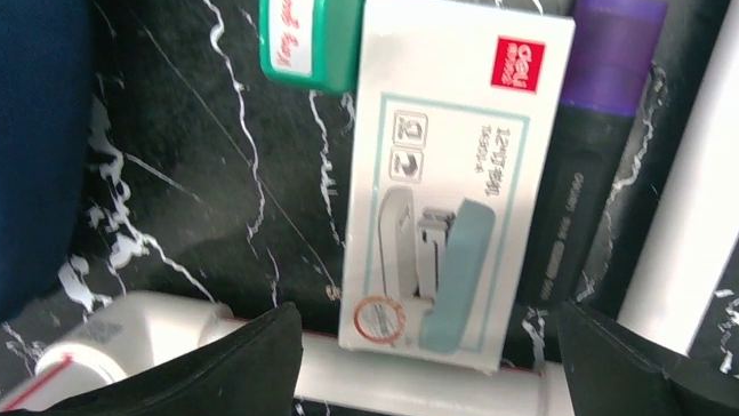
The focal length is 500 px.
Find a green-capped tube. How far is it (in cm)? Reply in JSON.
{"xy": [312, 29], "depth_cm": 11.3}
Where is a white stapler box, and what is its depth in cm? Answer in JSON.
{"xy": [450, 189], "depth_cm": 14.5}
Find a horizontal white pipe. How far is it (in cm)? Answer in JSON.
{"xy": [433, 392], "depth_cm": 18.5}
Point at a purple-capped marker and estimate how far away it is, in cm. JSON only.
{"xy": [593, 142], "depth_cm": 15.2}
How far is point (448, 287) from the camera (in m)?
0.158
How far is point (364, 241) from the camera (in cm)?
15.4
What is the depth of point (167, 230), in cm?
19.5
